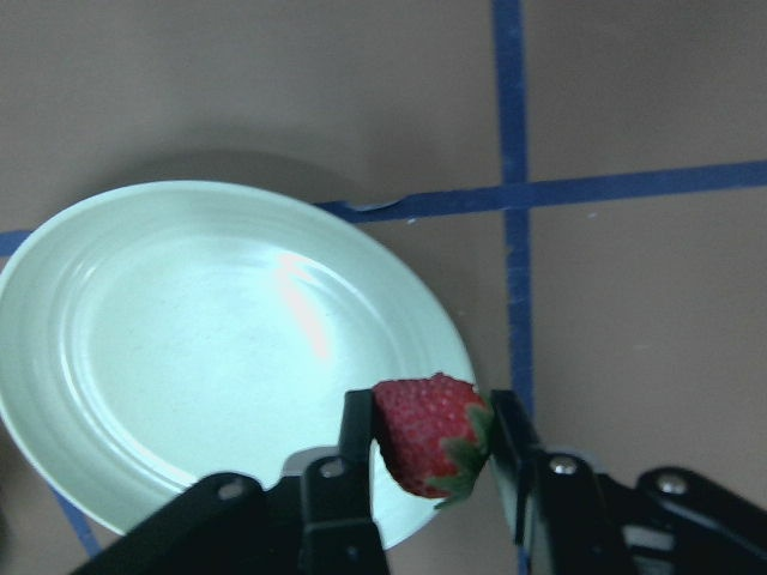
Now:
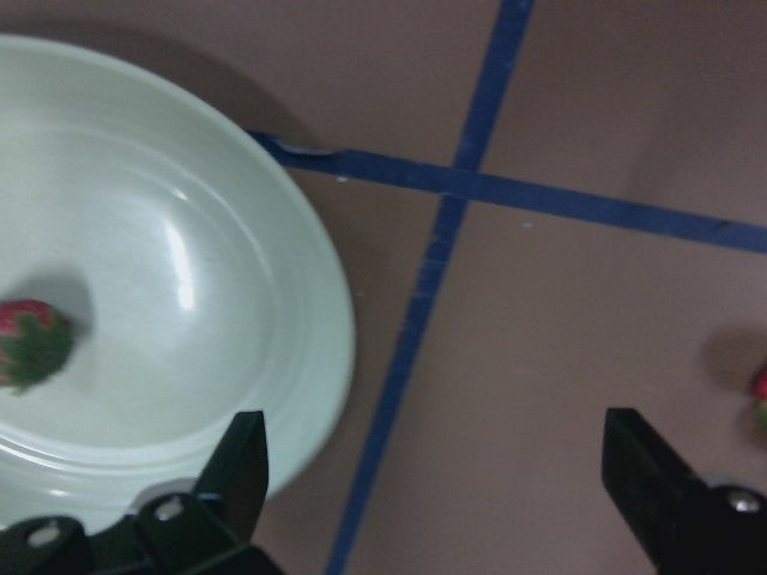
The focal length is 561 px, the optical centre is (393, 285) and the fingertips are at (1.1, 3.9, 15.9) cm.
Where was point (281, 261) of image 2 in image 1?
[385, 302]
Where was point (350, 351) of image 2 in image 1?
[468, 365]
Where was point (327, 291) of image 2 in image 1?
[431, 318]
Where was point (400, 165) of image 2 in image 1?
[457, 196]
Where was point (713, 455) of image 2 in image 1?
out of view
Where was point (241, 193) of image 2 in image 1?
[334, 255]
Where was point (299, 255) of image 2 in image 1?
[396, 294]
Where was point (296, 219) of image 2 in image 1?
[385, 266]
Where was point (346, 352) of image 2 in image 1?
[465, 366]
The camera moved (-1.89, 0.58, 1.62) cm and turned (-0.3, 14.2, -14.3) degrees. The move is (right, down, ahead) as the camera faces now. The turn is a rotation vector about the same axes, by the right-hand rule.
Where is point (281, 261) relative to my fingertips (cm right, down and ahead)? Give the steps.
In image 1: (385, 302)
Lens distortion: small
Without the rotation = (385, 302) rotated by (0.3, -14.2, 14.3) degrees = (240, 279)
Disparity in x = 240 - 281 = -41 px
Pixels from centre = 240 - 393 = -153 px
Depth = (focal length * move right - pixels from centre * move ahead) / disparity = (561 * (-1.89) - (-153) * 1.62) / (-41) = (-1060.29 - (-247.86)) / (-41) = -812.43 / (-41) = 19.8 cm
Right of the camera = (x - centre x) * depth / focal length = (281 - 393) * 19.8 / 561 = -4.0 cm
Down from the camera = (y - centre y) * depth / focal length = (261 - 285) * 19.8 / 561 = -0.8 cm
Offset = (right, down, depth) - fingertips = (-4.0, -0.8, 19.8) - (1.1, 3.9, 15.9) = (-5.1, -4.7, 3.9) cm
Between the fingers? no
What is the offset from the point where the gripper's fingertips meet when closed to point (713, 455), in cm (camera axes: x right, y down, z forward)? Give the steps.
In image 1: out of view, so can't triangulate
Depth by eye: about 26.1 cm
Right of the camera = (x - centre x) * depth / focal length = (713 - 393) * 26.1 / 561 = 14.9 cm
Down from the camera = (y - centre y) * depth / focal length = (455 - 285) * 26.1 / 561 = 7.9 cm
Offset = (right, down, depth) - fingertips = (14.9, 7.9, 26.1) - (1.1, 3.9, 15.9) = (13.8, 4.0, 10.2) cm
Between the fingers? no
